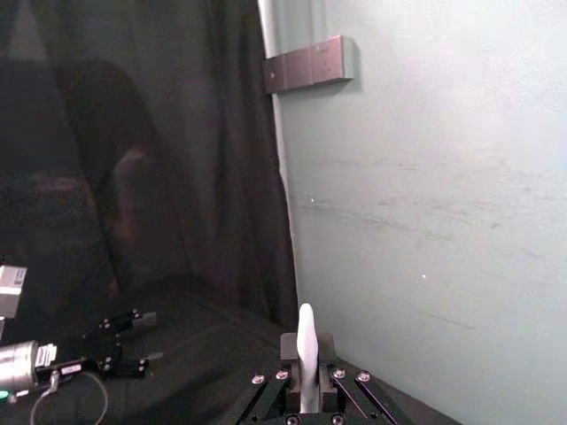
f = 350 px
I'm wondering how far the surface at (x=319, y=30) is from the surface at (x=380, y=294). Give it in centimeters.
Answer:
About 65.7 cm
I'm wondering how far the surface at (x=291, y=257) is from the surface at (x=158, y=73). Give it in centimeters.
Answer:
About 61.4 cm
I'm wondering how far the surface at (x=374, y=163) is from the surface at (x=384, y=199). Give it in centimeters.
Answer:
About 8.6 cm
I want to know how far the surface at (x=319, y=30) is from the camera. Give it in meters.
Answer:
About 0.817 m
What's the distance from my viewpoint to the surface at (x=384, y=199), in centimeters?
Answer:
About 80.2 cm
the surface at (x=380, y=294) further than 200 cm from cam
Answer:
No
